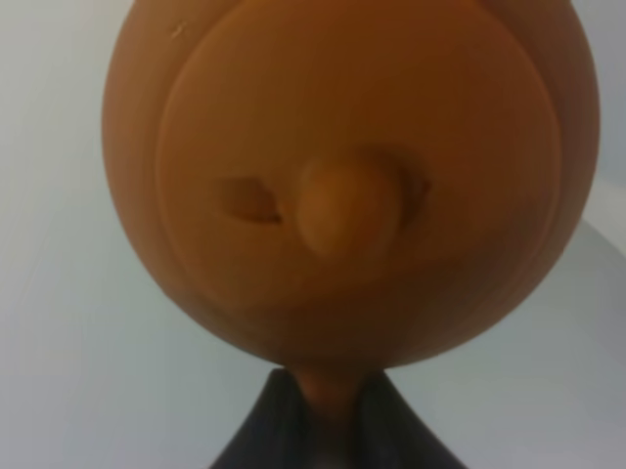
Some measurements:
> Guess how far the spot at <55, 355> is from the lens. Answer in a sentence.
The camera sees the spot at <55, 355> at a depth of 9.3 in.
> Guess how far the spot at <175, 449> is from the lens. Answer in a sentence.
The camera sees the spot at <175, 449> at a depth of 9.7 in.
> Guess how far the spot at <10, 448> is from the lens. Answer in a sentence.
The camera sees the spot at <10, 448> at a depth of 9.6 in.
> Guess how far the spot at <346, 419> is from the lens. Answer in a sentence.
The camera sees the spot at <346, 419> at a depth of 3.9 in.
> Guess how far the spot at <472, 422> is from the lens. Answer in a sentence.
The camera sees the spot at <472, 422> at a depth of 9.4 in.
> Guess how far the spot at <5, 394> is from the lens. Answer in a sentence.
The camera sees the spot at <5, 394> at a depth of 9.4 in.
